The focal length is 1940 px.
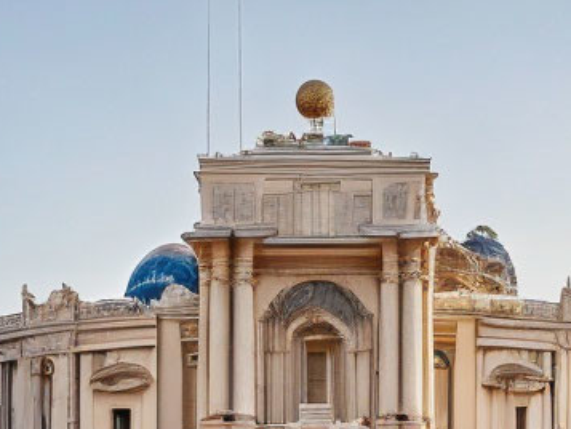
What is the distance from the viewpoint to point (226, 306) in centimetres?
7706

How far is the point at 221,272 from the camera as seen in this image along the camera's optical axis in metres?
77.1

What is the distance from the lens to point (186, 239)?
3028 inches

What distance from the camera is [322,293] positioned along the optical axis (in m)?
78.8

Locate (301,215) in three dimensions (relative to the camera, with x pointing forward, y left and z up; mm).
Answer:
(77967, -643, -34)

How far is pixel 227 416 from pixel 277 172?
397 inches

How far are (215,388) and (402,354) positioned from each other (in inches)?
295

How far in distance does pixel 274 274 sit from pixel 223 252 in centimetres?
263

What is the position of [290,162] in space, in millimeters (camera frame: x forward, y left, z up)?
(78015, -196, 2076)

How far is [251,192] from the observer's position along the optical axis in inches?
3073

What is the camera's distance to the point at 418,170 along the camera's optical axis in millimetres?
77934

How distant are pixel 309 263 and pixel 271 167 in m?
4.15

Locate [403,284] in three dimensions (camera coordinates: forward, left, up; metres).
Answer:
(77.17, -4.71, -2.76)

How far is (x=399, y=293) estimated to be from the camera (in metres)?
77.2

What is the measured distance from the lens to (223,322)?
76783 millimetres

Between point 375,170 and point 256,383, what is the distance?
32.0 ft

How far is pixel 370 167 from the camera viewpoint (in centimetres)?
7793

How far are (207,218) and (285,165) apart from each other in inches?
149
